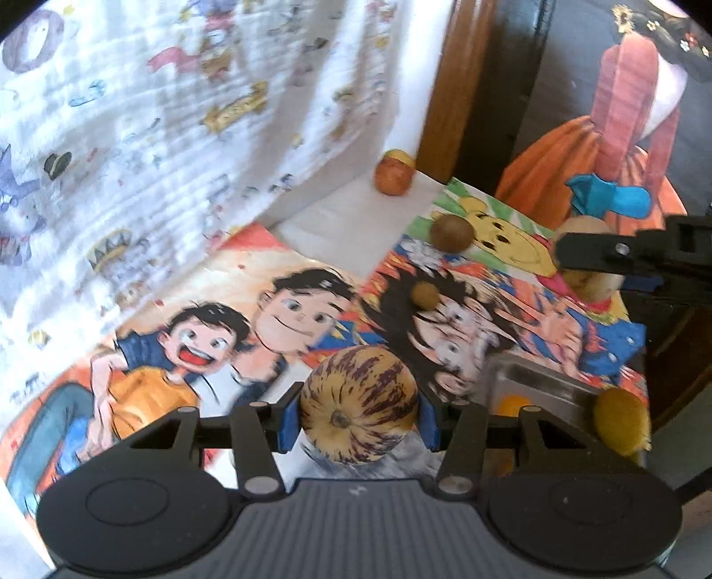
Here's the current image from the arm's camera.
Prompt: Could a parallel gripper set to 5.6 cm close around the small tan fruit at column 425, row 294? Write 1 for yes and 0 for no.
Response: 1

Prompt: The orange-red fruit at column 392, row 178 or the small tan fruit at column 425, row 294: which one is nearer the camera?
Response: The small tan fruit, it seems.

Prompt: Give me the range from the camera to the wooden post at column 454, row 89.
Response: The depth is 47.1 cm.

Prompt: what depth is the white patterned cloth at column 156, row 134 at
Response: I'd say 15.6 cm.

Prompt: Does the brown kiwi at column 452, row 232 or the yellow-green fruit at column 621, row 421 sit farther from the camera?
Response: The more distant is the brown kiwi.

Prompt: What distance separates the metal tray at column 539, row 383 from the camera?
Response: The metal tray at column 539, row 383 sits about 27.3 cm away.

